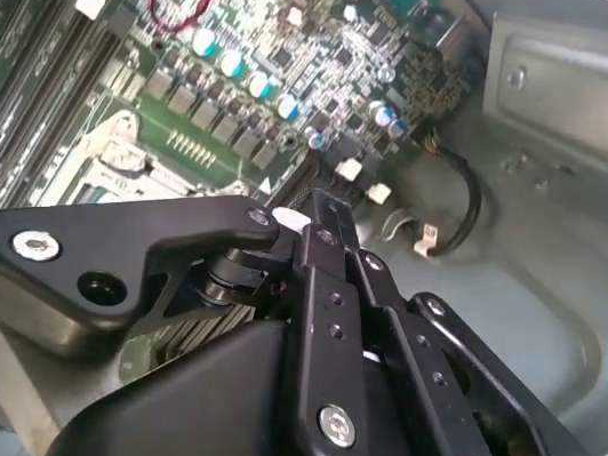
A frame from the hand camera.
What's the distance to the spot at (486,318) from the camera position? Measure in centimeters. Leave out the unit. 16.0
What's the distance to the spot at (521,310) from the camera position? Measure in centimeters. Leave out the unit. 15.1
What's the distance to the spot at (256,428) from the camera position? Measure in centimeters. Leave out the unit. 6.6
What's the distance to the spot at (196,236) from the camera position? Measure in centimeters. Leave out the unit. 9.3
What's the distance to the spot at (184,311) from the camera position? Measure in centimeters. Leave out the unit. 10.2
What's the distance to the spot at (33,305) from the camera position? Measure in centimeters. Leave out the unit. 6.3
